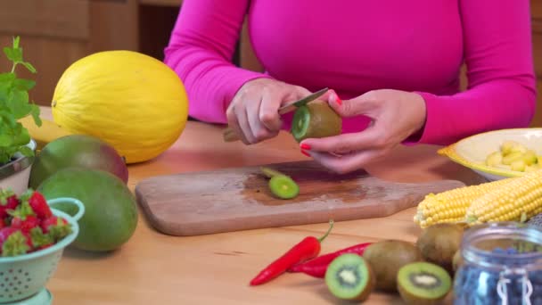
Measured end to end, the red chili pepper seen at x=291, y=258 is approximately 0.11 metres.
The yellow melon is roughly 0.13 metres across.
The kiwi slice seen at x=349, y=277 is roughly 0.05 metres across.
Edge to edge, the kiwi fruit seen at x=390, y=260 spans 0.05 metres.
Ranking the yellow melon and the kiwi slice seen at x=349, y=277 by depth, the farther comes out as the yellow melon.
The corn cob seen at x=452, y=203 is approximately 0.04 metres in width.
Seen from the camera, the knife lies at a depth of 1.67 metres.
